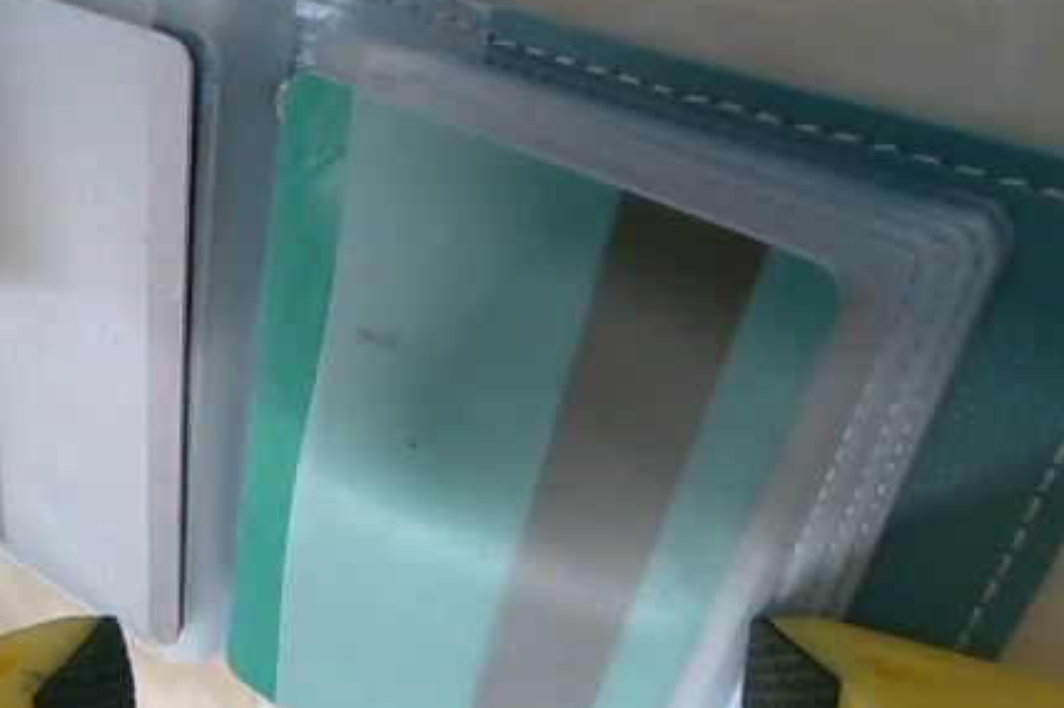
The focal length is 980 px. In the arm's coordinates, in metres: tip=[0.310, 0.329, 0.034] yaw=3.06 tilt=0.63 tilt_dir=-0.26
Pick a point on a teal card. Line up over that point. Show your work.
Teal card: pixel (459, 432)
Going straight down, the gripper lands at: (507, 602)
Offset right in the picture ≈ -0.006 m
Offset up in the picture ≈ 0.019 m
Picture right, in the arm's axes = (cos(yaw), sin(yaw)) = (cos(3.06), sin(3.06)) = (-0.997, 0.082)
Picture up, in the arm's axes = (-sin(yaw), cos(yaw)) = (-0.082, -0.997)
Move = offset right × picture right + offset up × picture up = -0.006 × (-0.997, 0.082) + 0.019 × (-0.082, -0.997) = (0.004, -0.019) m
Target = tip + move = (0.310, 0.329) + (0.004, -0.019) = (0.314, 0.310) m
Length of the move = √(0.004² + (-0.019)²) = 0.019 m
Lined up to begin with (within 0.02 m)? 0.019 < 0.02, so yes
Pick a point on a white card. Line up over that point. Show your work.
White card: pixel (85, 263)
Going straight down, the gripper lands at: (507, 602)
Offset right in the picture ≈ -0.056 m
Offset up in the picture ≈ 0.029 m
Picture right, in the arm's axes = (cos(yaw), sin(yaw)) = (cos(3.06), sin(3.06)) = (-0.997, 0.082)
Picture up, in the arm's axes = (-sin(yaw), cos(yaw)) = (-0.082, -0.997)
Move = offset right × picture right + offset up × picture up = -0.056 × (-0.997, 0.082) + 0.029 × (-0.082, -0.997) = (0.053, -0.034) m
Target = tip + move = (0.310, 0.329) + (0.053, -0.034) = (0.363, 0.295) m
Length of the move = √(0.053² + (-0.034)²) = 0.063 m
Lined up to begin with (within 0.02 m)? 0.063 ≥ 0.02, so no
